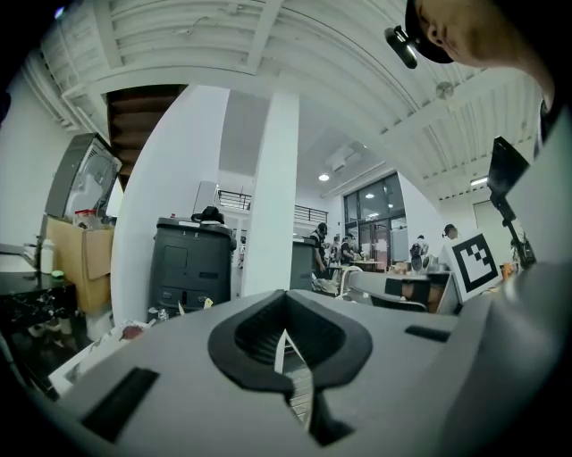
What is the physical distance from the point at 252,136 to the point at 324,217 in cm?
522.7

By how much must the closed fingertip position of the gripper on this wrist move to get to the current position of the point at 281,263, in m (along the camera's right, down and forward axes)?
(-0.028, 0.118, 0.492)

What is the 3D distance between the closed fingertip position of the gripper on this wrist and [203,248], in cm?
83.9

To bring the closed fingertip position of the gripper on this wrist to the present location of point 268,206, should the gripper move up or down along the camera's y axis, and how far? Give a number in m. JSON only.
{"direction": "up", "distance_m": 0.147}

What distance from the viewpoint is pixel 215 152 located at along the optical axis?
7.894 ft

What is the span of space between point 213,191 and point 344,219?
639.0 centimetres

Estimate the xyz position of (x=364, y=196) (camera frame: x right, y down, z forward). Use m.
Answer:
(3.923, -1.484, 6.072)

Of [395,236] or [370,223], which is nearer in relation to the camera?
[395,236]

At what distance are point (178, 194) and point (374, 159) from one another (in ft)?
21.166

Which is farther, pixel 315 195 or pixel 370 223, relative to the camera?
pixel 315 195

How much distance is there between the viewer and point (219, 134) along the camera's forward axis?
88.50 inches

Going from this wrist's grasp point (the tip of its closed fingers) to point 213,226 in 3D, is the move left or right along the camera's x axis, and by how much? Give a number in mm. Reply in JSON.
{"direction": "left", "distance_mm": 447}

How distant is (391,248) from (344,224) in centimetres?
265.2

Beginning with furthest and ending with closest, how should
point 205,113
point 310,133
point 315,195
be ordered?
point 315,195 → point 310,133 → point 205,113

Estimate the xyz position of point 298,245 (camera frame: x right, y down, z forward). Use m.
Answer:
(0.112, 0.162, 1.103)

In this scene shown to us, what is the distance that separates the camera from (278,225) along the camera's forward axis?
628mm

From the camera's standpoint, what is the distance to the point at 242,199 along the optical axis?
6373mm

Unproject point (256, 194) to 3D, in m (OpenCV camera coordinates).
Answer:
(-0.138, -0.153, 0.614)

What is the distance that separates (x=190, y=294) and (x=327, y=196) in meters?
7.181

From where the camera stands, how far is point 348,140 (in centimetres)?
405.2

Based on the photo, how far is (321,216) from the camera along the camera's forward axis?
7.165 metres

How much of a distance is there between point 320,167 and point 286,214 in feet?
18.789

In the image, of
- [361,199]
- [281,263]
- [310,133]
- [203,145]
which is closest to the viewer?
[281,263]

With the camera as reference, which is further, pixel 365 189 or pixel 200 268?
pixel 365 189

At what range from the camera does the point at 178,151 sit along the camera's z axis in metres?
0.955

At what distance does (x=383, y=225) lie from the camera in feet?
16.392

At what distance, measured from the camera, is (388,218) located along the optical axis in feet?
15.850
